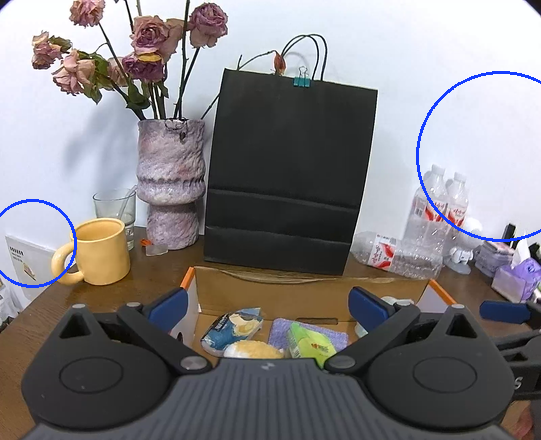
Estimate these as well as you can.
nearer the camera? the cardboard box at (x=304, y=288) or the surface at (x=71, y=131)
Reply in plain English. Between the surface at (x=71, y=131) and the cardboard box at (x=304, y=288), the nearer to the camera turns out to be the cardboard box at (x=304, y=288).
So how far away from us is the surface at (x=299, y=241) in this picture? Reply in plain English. The range from the camera to the surface at (x=299, y=241) is 429 mm.
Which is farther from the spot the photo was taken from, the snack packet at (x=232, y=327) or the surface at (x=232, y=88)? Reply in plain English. Looking at the snack packet at (x=232, y=327) and the surface at (x=232, y=88), the one further back is the surface at (x=232, y=88).
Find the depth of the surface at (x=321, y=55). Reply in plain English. The camera is separated from the surface at (x=321, y=55) by 416 mm.
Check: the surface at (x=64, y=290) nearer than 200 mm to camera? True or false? false
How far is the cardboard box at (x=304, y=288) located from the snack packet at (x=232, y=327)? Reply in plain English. distance from the cardboard box at (x=304, y=288) to the snack packet at (x=232, y=327) is roughly 99 mm
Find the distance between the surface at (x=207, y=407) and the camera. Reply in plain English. The surface at (x=207, y=407) sits 42 mm from the camera.
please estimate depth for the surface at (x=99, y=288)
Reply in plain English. The distance from the camera to the surface at (x=99, y=288) is 318 mm.
